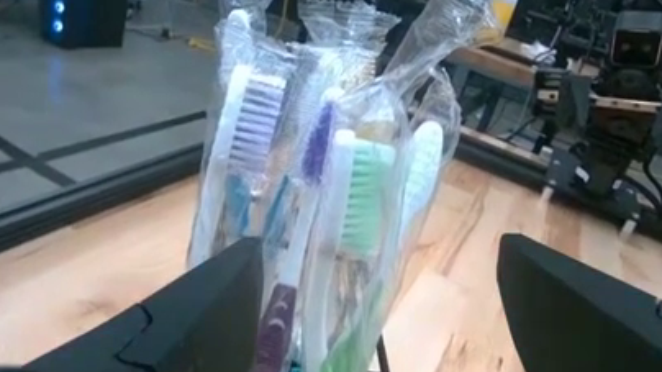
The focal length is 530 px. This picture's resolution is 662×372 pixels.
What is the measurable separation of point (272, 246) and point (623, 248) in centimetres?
59.3

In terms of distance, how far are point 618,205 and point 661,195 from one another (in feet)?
0.227

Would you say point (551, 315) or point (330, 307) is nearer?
point (551, 315)

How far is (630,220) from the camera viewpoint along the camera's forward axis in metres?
0.670

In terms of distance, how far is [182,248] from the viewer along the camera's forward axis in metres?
0.401

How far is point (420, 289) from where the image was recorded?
43.8 cm

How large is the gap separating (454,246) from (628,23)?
0.914 ft

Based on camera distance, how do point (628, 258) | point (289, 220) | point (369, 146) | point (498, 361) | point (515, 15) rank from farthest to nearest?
point (515, 15) → point (628, 258) → point (498, 361) → point (289, 220) → point (369, 146)

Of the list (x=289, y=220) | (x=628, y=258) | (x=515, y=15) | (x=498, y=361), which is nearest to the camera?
(x=289, y=220)

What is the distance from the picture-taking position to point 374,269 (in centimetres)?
15.2

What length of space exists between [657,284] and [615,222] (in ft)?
0.486

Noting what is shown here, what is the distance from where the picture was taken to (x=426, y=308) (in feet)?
1.358

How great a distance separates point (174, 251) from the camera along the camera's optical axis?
0.396 meters

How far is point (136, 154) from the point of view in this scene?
7.824 ft

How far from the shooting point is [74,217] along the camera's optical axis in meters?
0.395

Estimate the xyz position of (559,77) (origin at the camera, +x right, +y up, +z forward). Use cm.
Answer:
(24.5, 11.6, 55.8)

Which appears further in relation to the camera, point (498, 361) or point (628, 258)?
point (628, 258)

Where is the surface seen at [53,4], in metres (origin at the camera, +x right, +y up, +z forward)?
(-1.788, 1.171, 3.373)

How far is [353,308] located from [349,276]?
0.036 feet

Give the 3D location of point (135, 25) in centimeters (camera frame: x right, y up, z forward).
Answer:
(-157.3, 129.1, 422.2)

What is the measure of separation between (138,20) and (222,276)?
475.9 cm

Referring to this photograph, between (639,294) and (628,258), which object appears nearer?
(639,294)

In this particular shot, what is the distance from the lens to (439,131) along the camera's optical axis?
16.8 centimetres
